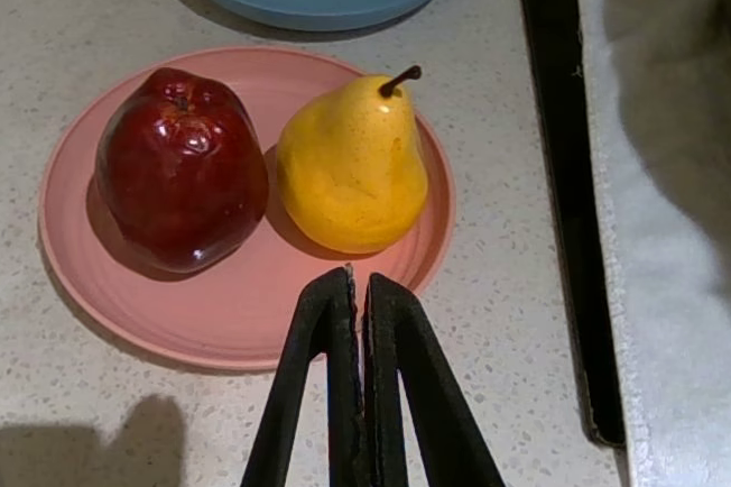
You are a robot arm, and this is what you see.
From the camera's view, does putting your hand on the left side of the yellow pear and pushing move the yellow pear toward the red apple?
a) yes b) no
-> b) no
Would a right-to-left scan of this photo reach the yellow pear before the red apple?
a) no b) yes
-> b) yes
